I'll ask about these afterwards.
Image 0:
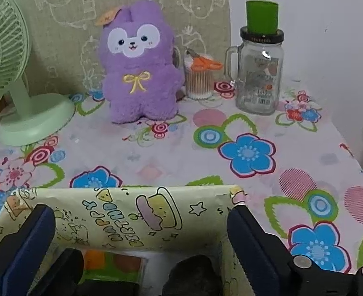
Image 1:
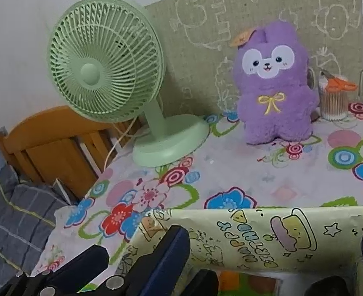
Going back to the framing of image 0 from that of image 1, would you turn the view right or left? Right
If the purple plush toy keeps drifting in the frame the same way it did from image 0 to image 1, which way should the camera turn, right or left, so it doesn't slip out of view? Right
